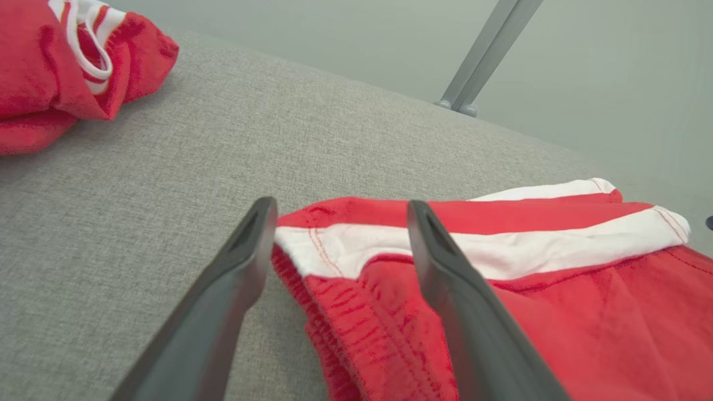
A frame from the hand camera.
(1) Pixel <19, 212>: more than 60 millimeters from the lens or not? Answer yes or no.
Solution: Yes
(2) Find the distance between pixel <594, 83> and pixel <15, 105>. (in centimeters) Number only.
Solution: 78.9
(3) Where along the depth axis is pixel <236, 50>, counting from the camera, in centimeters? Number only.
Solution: 25.8
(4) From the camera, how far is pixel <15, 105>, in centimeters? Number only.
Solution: 11.7
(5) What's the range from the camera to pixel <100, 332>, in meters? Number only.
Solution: 0.105
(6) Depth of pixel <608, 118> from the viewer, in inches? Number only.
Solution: 26.6
